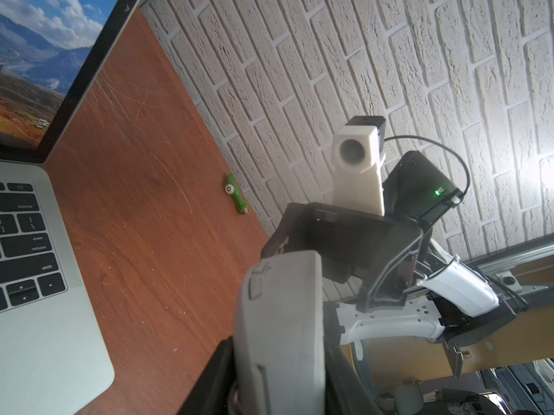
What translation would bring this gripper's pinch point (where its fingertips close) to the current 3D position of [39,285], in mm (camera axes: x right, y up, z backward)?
(-207, -11, -108)

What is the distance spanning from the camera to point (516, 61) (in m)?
0.497

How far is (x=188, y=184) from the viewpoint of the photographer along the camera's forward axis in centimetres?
44.9

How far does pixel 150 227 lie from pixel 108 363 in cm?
16.1

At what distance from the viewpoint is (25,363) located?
0.177m

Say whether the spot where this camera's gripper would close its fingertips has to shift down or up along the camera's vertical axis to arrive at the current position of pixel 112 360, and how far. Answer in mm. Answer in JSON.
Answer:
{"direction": "down", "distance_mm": 91}

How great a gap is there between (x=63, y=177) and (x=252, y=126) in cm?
45.0

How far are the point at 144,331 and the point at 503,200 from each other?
83.3 cm

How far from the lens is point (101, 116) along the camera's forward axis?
334 millimetres

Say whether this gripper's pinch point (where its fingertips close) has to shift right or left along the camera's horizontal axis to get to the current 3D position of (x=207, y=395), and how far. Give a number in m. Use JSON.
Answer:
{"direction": "left", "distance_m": 0.019}

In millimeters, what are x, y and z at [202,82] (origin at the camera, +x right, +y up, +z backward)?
(-195, 305, -618)

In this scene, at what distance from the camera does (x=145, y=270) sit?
0.985ft

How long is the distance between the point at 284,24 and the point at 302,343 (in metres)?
0.643

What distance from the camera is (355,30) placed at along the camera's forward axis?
0.525 m

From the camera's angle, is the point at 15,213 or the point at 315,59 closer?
the point at 15,213

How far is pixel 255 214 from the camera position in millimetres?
673

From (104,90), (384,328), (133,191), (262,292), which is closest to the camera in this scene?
(262,292)

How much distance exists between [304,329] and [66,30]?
10.02 inches

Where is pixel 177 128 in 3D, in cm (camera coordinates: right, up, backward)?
(-20.7, 15.2, -48.7)

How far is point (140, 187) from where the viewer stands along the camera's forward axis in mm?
345

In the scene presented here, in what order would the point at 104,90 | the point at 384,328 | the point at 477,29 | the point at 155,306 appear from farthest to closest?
the point at 477,29 > the point at 384,328 > the point at 104,90 > the point at 155,306

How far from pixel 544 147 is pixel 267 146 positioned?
0.663m

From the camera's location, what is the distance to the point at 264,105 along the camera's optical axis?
61.3 centimetres

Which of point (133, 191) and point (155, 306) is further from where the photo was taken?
point (133, 191)

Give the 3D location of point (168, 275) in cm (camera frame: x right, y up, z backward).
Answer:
(-15.4, -9.1, -32.9)

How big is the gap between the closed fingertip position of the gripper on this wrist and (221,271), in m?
0.362

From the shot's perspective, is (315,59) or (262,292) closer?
(262,292)
